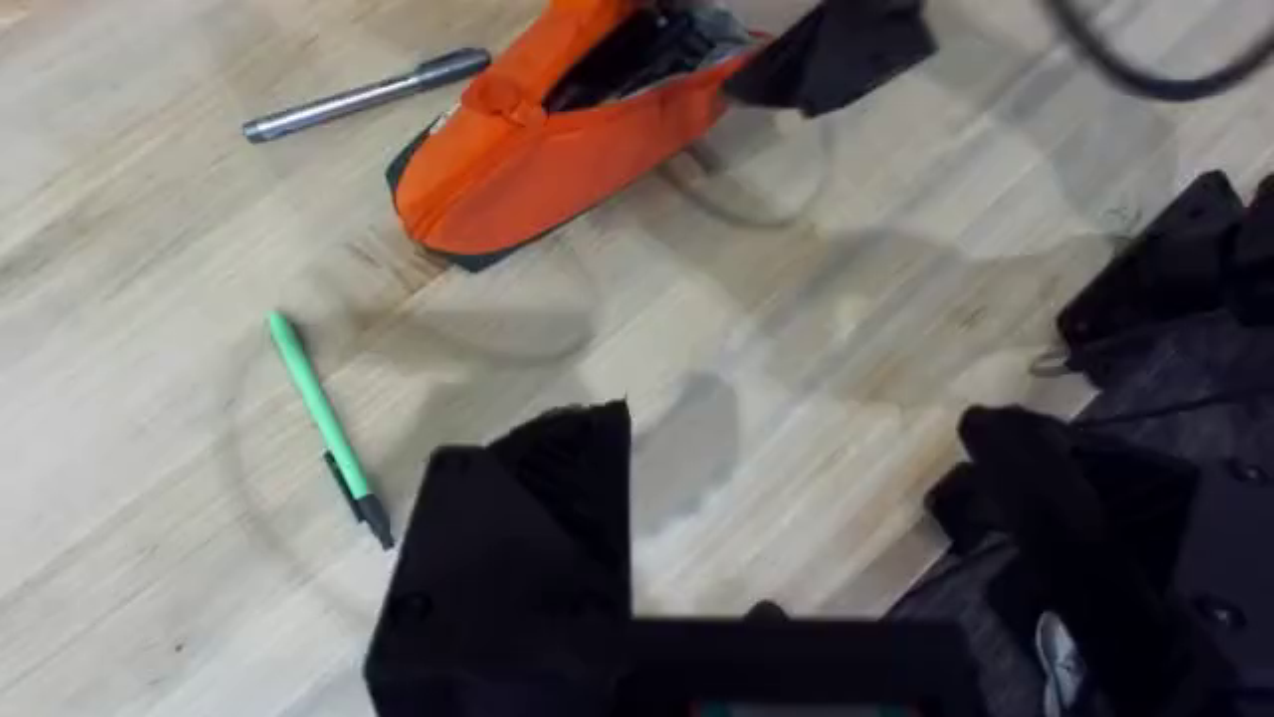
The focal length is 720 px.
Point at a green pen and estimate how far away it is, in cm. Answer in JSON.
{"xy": [325, 423], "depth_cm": 40.0}
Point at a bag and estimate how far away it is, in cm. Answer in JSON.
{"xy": [548, 148], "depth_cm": 36.5}
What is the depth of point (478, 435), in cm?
43.0
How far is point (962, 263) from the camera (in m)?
0.521
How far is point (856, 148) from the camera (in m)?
0.500
